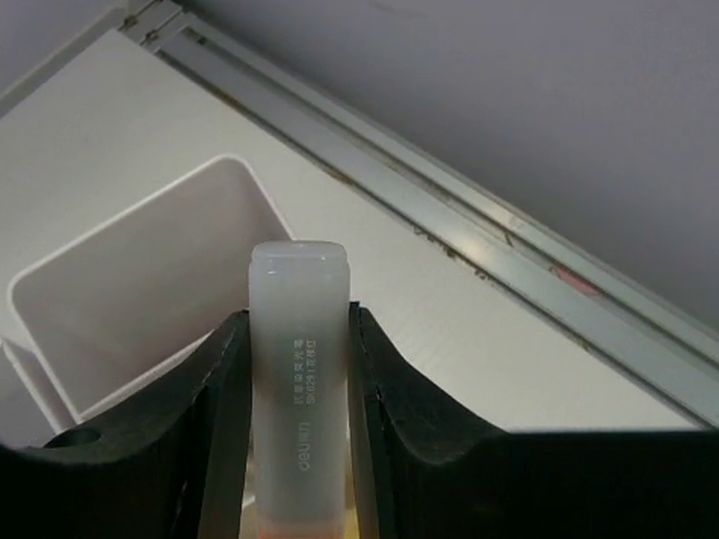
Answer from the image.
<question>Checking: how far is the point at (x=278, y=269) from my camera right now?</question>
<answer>13.2 centimeters.</answer>
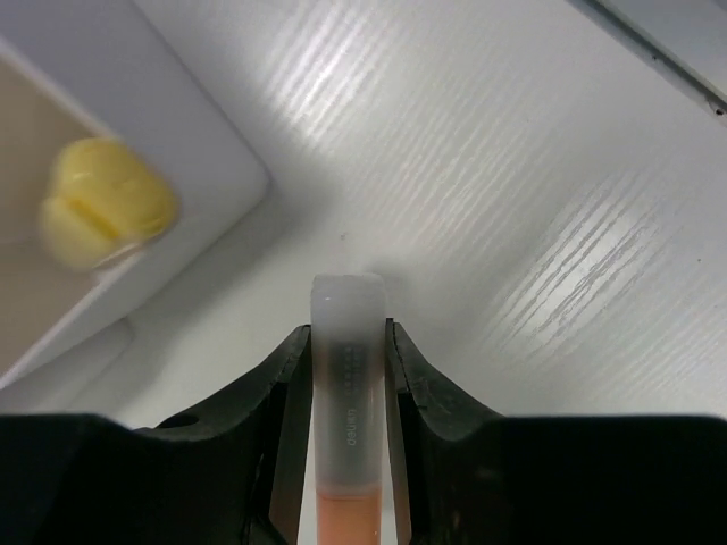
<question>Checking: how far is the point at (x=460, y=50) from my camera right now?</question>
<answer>15.2 centimeters.</answer>
